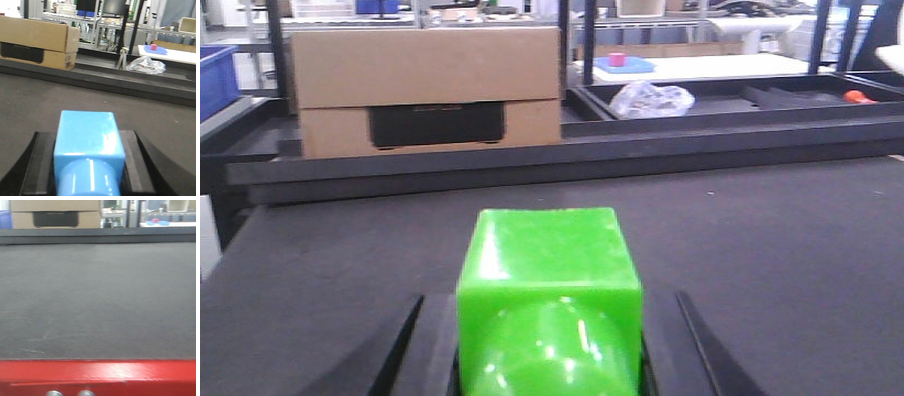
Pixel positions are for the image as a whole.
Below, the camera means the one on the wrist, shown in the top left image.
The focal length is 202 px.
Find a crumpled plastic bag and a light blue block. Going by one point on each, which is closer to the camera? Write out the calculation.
Crumpled plastic bag: at (144, 65), depth ≈ 160.5 cm
Light blue block: at (88, 126), depth ≈ 10.0 cm
Compare the depths: 10.0 < 160.5
Closer to the camera: light blue block
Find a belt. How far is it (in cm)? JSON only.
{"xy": [4, 102], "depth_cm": 80.1}
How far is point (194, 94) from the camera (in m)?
0.907
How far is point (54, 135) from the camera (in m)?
0.101
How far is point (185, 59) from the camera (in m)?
1.959
